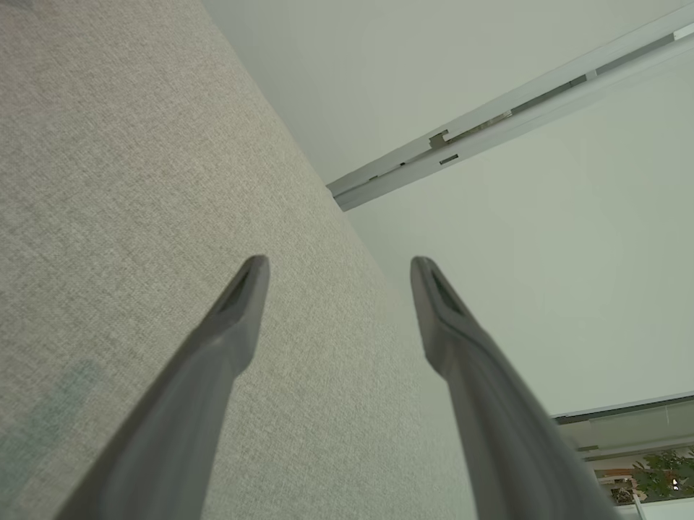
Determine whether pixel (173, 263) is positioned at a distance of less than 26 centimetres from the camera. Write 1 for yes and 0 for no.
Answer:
1
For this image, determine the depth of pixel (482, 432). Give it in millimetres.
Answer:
In this image, the depth of pixel (482, 432) is roughly 65 millimetres.
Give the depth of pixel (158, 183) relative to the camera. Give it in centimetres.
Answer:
From the viewpoint of this photo, pixel (158, 183) is 19.1 centimetres away.
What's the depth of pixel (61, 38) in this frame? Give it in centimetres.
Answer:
Pixel (61, 38) lies at roughly 16.6 centimetres from the camera.
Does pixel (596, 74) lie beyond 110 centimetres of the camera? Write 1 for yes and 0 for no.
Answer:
0
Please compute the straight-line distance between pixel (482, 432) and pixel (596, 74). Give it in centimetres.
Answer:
The distance of pixel (482, 432) from pixel (596, 74) is about 70.4 centimetres.
